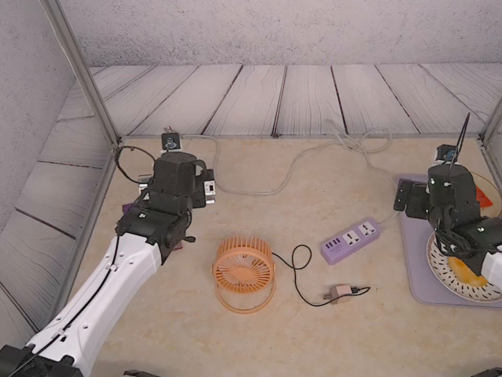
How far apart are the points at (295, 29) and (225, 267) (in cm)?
60.4
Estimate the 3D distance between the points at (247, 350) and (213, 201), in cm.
33.3
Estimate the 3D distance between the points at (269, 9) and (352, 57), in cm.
25.8
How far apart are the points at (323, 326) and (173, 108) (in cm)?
74.5
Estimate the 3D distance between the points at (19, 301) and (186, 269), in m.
0.346
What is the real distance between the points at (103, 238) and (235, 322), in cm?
41.5
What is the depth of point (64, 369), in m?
0.398
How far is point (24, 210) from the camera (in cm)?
84.3
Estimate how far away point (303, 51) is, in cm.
104.7
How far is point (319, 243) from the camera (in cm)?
98.3
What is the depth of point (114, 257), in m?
0.509
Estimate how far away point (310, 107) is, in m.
1.180
